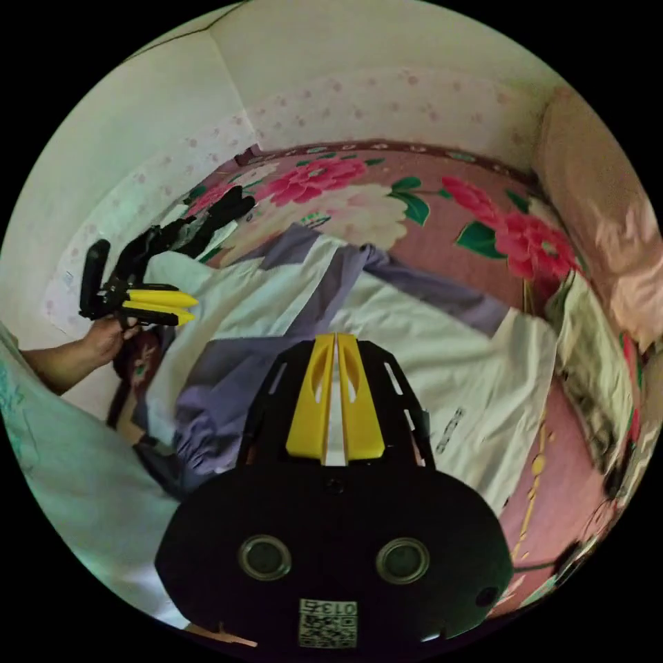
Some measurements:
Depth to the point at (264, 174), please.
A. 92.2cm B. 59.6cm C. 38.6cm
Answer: A
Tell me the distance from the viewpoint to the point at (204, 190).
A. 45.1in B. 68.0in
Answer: A
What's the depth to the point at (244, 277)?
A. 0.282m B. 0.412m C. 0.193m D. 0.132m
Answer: B
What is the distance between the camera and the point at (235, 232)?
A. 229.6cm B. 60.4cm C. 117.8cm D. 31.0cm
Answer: B
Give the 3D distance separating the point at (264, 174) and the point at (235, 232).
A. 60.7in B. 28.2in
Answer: B
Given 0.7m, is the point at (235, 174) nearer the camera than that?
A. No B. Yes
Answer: A
